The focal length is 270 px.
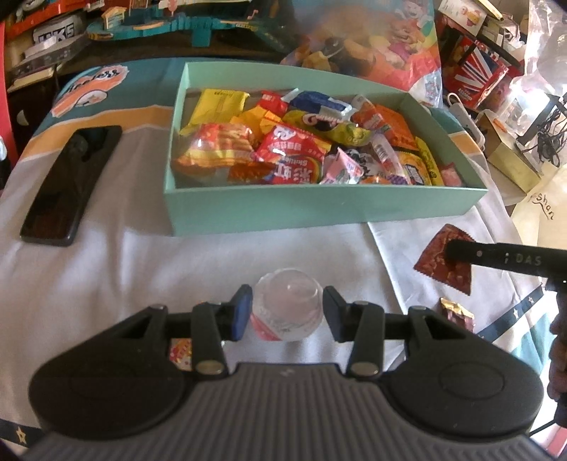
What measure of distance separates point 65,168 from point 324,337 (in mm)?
315

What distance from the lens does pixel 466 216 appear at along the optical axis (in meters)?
0.326

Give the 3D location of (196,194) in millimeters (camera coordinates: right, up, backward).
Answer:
(-62, 23, -174)

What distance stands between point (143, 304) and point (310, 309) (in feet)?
0.415

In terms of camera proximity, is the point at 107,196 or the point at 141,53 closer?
the point at 107,196

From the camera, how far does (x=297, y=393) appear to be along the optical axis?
0.171 feet

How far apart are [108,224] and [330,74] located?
0.360 meters

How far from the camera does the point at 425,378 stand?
0.051 m

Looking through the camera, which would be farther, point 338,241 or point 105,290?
point 338,241

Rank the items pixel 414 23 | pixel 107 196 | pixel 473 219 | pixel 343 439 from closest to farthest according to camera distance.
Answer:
pixel 343 439, pixel 107 196, pixel 473 219, pixel 414 23

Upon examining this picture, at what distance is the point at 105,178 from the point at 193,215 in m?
0.127

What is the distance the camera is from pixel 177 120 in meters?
0.234

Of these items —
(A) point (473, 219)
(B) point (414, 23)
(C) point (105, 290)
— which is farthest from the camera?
(B) point (414, 23)

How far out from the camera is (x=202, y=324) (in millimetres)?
81

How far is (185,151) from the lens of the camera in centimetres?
19.3

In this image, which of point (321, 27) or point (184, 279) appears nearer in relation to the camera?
point (184, 279)

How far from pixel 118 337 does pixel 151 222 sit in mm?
165

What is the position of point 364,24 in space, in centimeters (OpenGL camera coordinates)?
(16.7, 43.4, -42.1)

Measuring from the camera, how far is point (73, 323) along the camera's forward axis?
14.5cm

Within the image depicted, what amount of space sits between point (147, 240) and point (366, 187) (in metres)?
0.191

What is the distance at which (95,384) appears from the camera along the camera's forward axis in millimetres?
43

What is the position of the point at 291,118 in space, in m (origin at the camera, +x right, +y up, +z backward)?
(0.006, 0.133, -0.304)

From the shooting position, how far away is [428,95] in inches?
18.61
